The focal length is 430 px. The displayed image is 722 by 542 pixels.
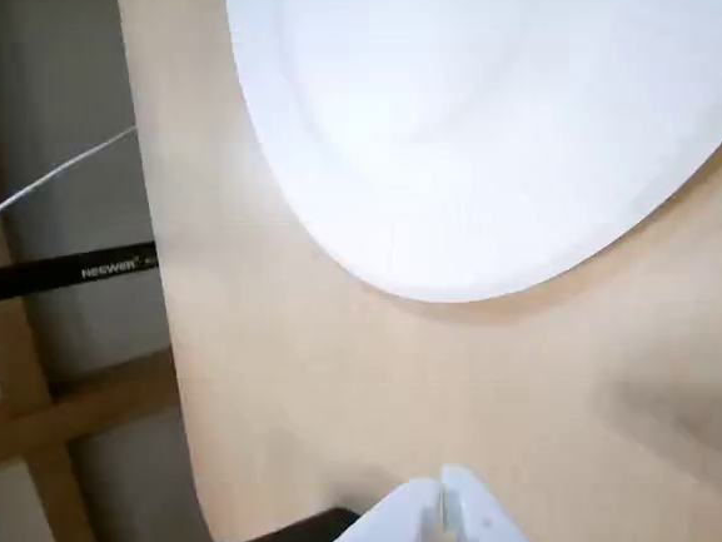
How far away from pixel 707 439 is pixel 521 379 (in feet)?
0.14

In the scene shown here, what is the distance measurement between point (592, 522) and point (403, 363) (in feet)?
0.24

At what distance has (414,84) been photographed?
0.432 ft

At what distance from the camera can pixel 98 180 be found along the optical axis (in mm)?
635

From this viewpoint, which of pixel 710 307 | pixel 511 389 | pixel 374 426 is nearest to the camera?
pixel 710 307

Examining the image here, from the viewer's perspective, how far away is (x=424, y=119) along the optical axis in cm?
13.1

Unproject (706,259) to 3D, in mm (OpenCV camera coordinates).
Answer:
(71, -2, 94)

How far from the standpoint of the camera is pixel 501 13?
0.11 metres

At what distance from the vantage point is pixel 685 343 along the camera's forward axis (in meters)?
0.10

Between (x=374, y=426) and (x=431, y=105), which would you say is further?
(x=374, y=426)

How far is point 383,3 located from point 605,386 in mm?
123

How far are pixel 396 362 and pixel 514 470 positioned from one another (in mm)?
52

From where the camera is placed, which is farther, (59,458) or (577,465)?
(59,458)

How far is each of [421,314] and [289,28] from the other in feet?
0.38

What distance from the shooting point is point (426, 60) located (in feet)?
0.42

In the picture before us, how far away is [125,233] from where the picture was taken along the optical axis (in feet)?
2.17

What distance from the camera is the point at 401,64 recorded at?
5.25 inches

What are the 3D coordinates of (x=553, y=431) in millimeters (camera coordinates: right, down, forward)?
(55, 46, 126)

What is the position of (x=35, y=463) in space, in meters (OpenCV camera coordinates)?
(-0.491, 0.290, 0.615)

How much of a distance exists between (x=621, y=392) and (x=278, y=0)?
6.64 inches

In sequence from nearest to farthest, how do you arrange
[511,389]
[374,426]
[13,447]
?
[511,389]
[374,426]
[13,447]

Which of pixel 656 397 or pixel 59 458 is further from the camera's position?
pixel 59 458

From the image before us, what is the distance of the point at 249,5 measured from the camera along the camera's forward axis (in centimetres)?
17.3
